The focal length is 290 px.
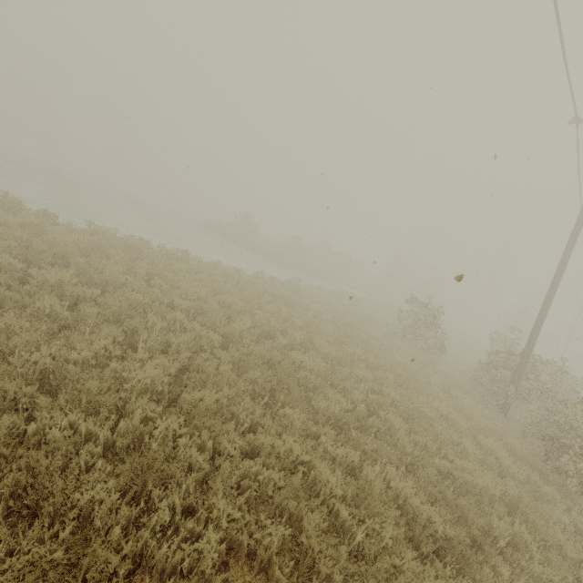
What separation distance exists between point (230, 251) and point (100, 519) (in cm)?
2042

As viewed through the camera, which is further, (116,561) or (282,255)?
(282,255)

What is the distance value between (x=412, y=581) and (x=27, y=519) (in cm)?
447

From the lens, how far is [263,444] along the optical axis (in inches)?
200

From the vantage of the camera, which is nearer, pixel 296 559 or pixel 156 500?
pixel 156 500

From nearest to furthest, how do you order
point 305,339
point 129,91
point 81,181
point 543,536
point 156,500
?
point 156,500, point 543,536, point 305,339, point 81,181, point 129,91

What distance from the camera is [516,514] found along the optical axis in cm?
590

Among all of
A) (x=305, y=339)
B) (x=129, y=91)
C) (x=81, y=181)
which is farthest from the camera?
(x=129, y=91)

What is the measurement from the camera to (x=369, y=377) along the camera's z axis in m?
8.91

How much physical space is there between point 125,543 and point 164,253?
10.9 meters

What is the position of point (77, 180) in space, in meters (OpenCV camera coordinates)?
(-17.52, -9.08, 23.91)

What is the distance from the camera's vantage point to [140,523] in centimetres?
329

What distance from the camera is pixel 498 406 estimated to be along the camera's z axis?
1156 cm

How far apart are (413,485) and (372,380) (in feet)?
12.5

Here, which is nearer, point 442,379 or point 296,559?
point 296,559

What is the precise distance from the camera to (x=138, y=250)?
11.9 meters

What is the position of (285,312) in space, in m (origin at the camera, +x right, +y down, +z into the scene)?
(-0.25, 0.91, 12.38)

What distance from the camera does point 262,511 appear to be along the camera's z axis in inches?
161

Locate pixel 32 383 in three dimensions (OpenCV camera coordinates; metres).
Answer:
(-3.91, 1.38, 4.39)
